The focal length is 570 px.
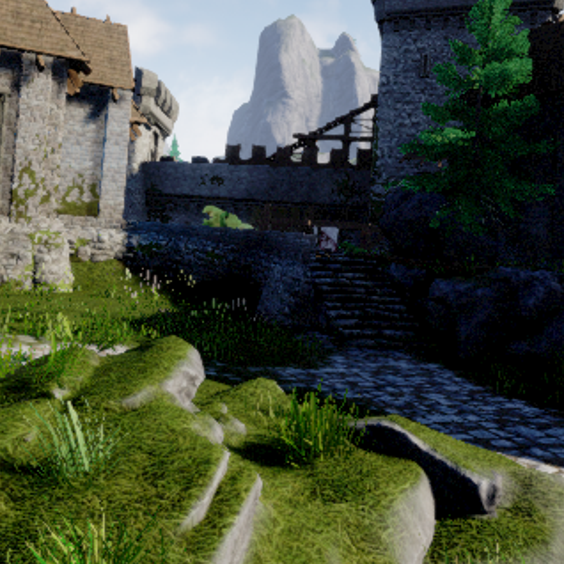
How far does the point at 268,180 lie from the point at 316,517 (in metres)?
38.4

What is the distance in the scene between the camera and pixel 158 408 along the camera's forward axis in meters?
5.42

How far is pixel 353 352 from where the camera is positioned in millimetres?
13478

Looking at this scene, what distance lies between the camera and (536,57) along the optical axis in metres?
21.2

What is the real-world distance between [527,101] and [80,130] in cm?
1575

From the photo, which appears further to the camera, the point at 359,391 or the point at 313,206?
the point at 313,206

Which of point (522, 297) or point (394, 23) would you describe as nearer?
point (522, 297)

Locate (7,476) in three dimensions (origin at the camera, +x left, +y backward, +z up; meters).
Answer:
(2.16, -4.37, -1.51)

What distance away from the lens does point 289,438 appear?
19.2 ft

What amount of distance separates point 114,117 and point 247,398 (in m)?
16.9

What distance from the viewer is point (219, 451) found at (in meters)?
4.69

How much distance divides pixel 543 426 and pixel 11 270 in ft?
49.9

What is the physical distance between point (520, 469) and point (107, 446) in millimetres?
4212

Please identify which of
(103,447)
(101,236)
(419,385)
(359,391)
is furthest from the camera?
(101,236)

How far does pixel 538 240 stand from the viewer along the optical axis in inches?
804

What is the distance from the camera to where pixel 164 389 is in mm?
5961

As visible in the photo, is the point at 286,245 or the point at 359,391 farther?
the point at 286,245

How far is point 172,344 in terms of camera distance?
7110 mm

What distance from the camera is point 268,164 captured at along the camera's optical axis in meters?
43.0

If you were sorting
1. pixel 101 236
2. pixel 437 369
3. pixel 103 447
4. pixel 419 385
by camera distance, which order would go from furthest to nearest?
1. pixel 101 236
2. pixel 437 369
3. pixel 419 385
4. pixel 103 447

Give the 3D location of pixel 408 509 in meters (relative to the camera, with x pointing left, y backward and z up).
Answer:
(-1.04, -5.33, -1.92)

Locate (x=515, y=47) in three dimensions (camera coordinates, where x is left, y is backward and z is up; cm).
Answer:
(-712, -1806, 737)

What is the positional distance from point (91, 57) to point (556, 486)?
2139 centimetres
